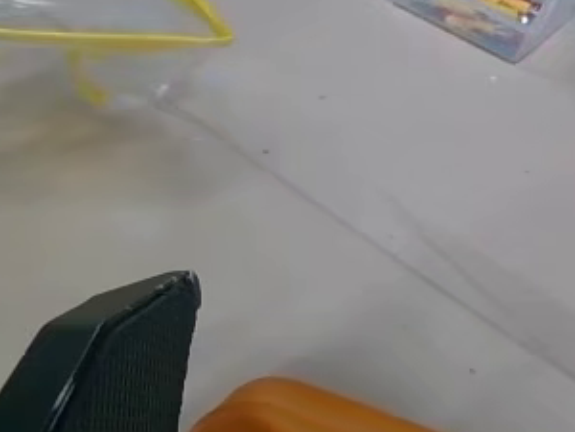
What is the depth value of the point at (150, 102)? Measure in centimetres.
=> 30.0 cm.
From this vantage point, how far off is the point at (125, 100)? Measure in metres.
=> 0.297 m.
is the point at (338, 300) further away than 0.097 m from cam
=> Yes.
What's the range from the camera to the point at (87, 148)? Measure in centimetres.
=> 27.3 cm.
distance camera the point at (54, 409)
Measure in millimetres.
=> 67 mm.
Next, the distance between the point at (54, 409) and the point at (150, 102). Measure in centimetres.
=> 24.2 cm.
